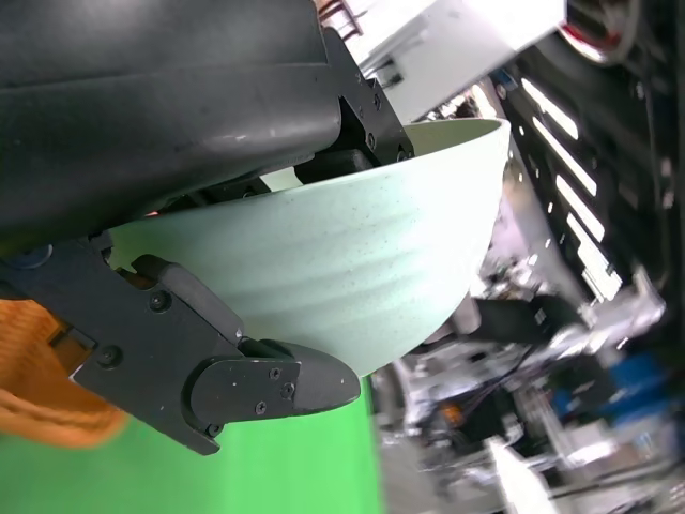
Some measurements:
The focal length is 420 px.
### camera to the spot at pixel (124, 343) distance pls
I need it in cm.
9.1 cm

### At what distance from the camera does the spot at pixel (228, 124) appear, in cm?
8.5 cm

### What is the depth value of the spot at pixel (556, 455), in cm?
274.3 cm

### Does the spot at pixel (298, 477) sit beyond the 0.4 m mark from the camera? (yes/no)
yes

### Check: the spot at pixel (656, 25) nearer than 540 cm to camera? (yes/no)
yes

